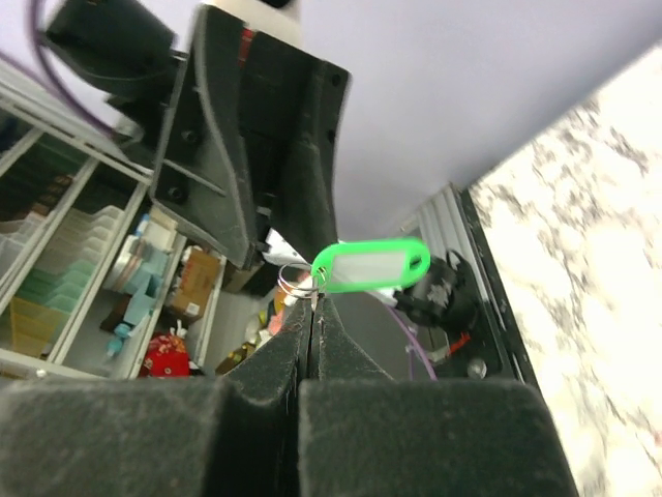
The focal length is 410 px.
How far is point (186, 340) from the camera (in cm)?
218.8
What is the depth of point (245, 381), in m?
0.075
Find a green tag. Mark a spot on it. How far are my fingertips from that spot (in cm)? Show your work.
Where the fingertips would meet: at (317, 304), depth ≈ 14.9 cm
Green tag: at (353, 266), depth ≈ 15.3 cm
Forward = object depth - fingertip depth = 15.3 - 14.9 = 0.4 cm
Right of the fingertips ≈ 1.3 cm
Down from the fingertips ≈ -1.4 cm
Total distance = sqrt(forward^2 + right^2 + down^2) = sqrt(0.4^2 + 1.3^2 + (-1.4)^2) = 2.0 cm
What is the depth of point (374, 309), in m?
0.822
